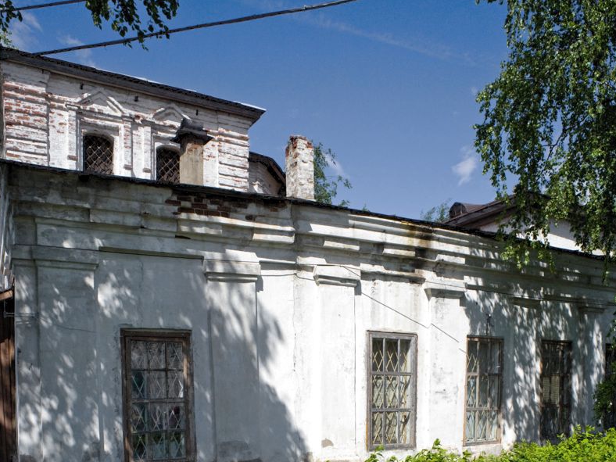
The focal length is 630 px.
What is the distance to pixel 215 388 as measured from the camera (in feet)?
23.4

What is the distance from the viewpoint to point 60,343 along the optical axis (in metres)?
6.29

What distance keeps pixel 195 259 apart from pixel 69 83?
11078mm

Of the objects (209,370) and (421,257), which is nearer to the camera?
(209,370)

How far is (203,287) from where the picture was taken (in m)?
7.23

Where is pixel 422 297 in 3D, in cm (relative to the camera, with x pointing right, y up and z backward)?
(164, -95, -898)

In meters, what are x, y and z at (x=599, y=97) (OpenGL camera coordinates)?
(3.94, 1.81, -8.44)

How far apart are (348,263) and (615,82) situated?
4238mm

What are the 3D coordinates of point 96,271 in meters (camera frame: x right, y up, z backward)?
(-2.21, -0.43, -6.62)

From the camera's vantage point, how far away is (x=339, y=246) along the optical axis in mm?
8221

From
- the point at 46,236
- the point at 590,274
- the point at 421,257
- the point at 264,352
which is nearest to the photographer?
the point at 46,236

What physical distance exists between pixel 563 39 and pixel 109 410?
25.7 ft

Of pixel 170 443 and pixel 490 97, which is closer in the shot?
pixel 170 443

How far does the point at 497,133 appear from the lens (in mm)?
9581

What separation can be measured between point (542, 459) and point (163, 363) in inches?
156

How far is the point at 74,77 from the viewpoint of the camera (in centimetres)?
1629

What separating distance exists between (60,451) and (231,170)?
13.0 meters

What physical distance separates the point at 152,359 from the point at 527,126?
6.22m

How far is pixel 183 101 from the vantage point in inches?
706

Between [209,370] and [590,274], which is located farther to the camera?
[590,274]

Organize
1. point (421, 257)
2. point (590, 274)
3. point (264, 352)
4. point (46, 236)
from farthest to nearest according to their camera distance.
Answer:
point (590, 274), point (421, 257), point (264, 352), point (46, 236)

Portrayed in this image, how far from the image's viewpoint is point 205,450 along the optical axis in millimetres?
6961

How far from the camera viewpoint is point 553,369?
10.8 m
